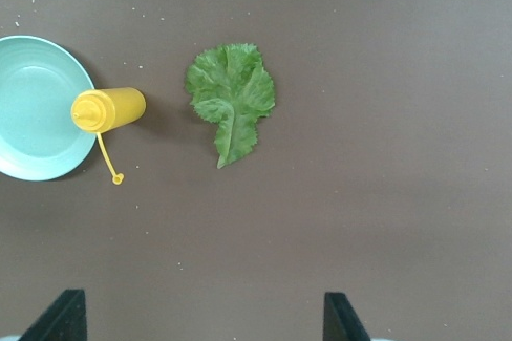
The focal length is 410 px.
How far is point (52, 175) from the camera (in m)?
0.569
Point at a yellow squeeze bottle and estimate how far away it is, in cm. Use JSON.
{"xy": [101, 110], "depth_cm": 42.1}
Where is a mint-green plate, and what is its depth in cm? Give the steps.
Pixel: (19, 86)
Edge pixels: (22, 35), (28, 179)
Span in pixels = √((28 − 22)² + (179 − 35)²) = 144 px
Physical span ≈ 19.7 cm
Distance = focal length × physical span ÷ span in pixels = 410 × 19.7 ÷ 144 = 56.1 cm
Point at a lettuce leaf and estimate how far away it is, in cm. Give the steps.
Pixel: (229, 84)
Edge pixels: (214, 49), (254, 145)
Span in pixels = √((254 − 214)² + (145 − 49)²) = 104 px
Physical span ≈ 14.2 cm
Distance = focal length × physical span ÷ span in pixels = 410 × 14.2 ÷ 104 = 56.0 cm
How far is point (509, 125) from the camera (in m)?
0.554
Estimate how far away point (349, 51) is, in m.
0.544
